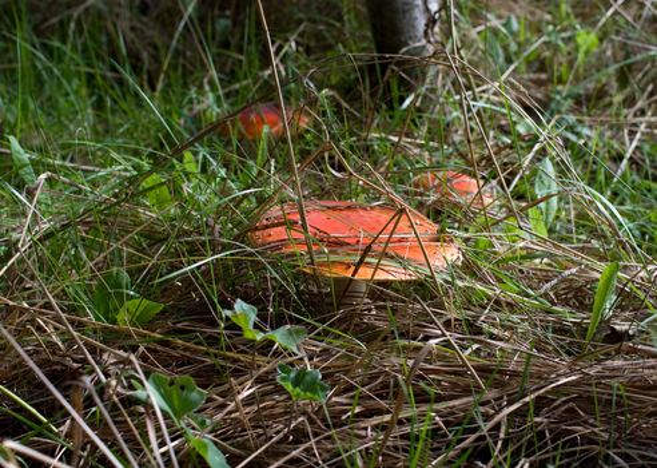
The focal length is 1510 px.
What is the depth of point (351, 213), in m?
1.084
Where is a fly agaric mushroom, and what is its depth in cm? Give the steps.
Pixel: (355, 244)
Endpoints: (251, 230), (460, 257)
Size in the image = sqrt((460 - 251)^2 + (257 - 230)^2) = 211 px
Physical size ≈ 14.6 cm
Distance from the camera = focal length * physical size / size in the image = 1510 * 14.6 / 211 = 104.5 cm
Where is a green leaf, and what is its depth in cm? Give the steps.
Pixel: (602, 298)
Endpoints: (588, 342), (614, 262)
Size in the image = sqrt((614 - 588)^2 + (342 - 262)^2) = 84 px
Physical size ≈ 5.8 cm
Distance from the camera = focal length * physical size / size in the image = 1510 * 5.8 / 84 = 104.3 cm
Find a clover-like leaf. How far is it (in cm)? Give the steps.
Pixel: (172, 395)
Endpoints: (135, 385), (204, 400)
Size in the image = sqrt((204 - 135)^2 + (400 - 385)^2) = 71 px
Physical size ≈ 4.2 cm
Distance from the camera = focal length * physical size / size in the image = 1510 * 4.2 / 71 = 89.3 cm
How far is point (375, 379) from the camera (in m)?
0.986
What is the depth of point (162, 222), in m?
1.139
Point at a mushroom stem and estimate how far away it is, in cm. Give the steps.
Pixel: (347, 292)
Endpoints: (331, 296), (367, 288)
Size in the image = sqrt((367 - 331)^2 + (296 - 288)^2) = 37 px
Physical size ≈ 2.6 cm
Distance from the camera = focal length * physical size / size in the image = 1510 * 2.6 / 37 = 106.1 cm
